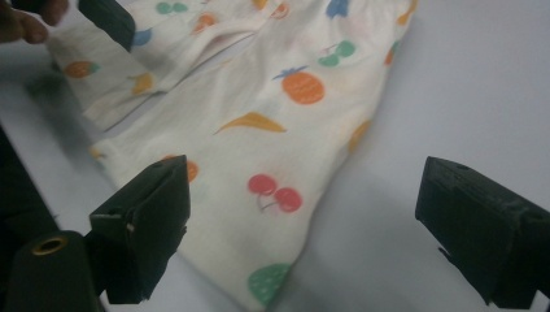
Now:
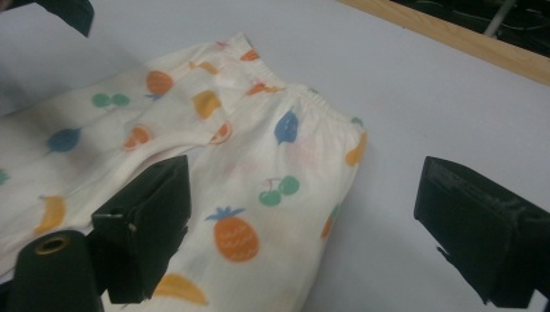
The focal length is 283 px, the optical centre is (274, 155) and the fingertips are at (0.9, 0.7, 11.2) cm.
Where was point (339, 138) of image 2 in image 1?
[388, 9]
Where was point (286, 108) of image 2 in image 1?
out of view
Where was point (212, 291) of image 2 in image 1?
[288, 123]
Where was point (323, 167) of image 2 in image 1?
[375, 35]
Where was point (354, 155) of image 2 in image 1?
[405, 17]
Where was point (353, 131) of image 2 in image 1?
[402, 1]
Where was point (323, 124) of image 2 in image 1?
[372, 1]
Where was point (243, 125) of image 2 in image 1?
[297, 5]
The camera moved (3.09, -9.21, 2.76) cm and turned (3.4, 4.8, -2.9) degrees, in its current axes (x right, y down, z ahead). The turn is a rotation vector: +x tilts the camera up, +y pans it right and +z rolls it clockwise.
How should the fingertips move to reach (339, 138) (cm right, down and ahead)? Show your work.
Match in image 1: (388, 9)
Lens distortion: small
Without the rotation = (388, 9) rotated by (-3.4, -4.8, 2.9) degrees = (365, 39)
Parallax in y = 39 − 138 = -99 px
Pixels from centre = 39 − 155 = -116 px
Depth = (focal length × move down − pixels from centre × move ahead) / parallax = (283 × (-9.21) − (-116) × 2.76) / (-99) = (-2606.43 − (-320.16)) / (-99) = -2286.27 / (-99) = 23.1 cm
Right of the camera = (x − centre x) × depth / focal length = (339 − 274) × 23.1 / 283 = 5.3 cm
Down from the camera = (y − centre y) × depth / focal length = (138 − 155) × 23.1 / 283 = -1.4 cm
Offset = (right, down, depth) − fingertips = (5.3, -1.4, 23.1) − (0.9, 0.7, 11.2) = (4.4, -2.1, 11.9) cm
Between the fingers? no
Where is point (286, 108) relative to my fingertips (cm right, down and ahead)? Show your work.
Match in image 1: out of view, so can't triangulate
Depth by eye ≈ 25.0 cm
Right of the camera = (x − centre x) × depth / focal length = (286 − 274) × 25.0 / 283 = 1.1 cm
Down from the camera = (y − centre y) × depth / focal length = (108 − 155) × 25.0 / 283 = -4.2 cm
Offset = (right, down, depth) − fingertips = (1.1, -4.2, 25.0) − (0.9, 0.7, 11.2) = (0.2, -4.9, 13.8) cm
Between the fingers? no
